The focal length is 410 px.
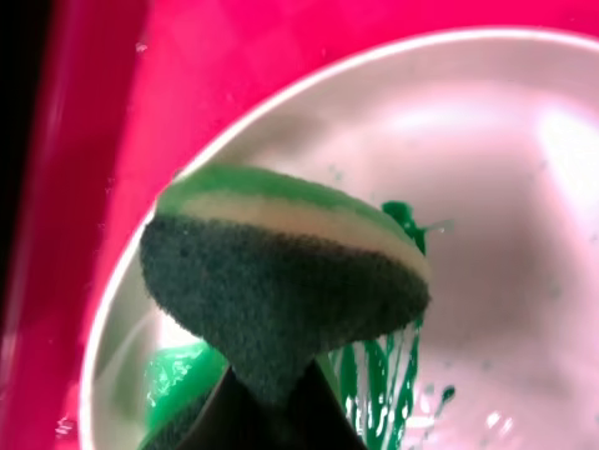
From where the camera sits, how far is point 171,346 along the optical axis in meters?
0.10

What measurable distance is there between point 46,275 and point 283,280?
0.227 ft

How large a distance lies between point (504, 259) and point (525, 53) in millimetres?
56

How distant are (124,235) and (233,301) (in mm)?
51

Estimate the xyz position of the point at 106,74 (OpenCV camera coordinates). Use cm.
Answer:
(-4.5, -3.5, 9.2)

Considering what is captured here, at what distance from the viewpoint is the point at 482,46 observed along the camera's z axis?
0.347ft

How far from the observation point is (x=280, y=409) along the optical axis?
0.07 metres

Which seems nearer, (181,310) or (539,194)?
(181,310)

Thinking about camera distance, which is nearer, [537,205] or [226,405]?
[226,405]

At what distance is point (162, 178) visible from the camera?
10.1cm

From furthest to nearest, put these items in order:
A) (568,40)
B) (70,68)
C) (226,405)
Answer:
(568,40), (70,68), (226,405)

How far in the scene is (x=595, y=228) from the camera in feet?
0.41

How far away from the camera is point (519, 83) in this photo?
11.0 cm

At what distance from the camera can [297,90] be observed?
0.10m

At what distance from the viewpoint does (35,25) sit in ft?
0.28

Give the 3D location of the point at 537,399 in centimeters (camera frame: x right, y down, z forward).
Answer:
(7.7, 5.7, 13.5)

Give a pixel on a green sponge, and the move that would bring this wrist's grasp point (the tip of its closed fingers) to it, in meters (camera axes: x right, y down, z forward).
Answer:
(287, 281), offset (0.005, -0.025, -0.028)

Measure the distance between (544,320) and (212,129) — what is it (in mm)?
115
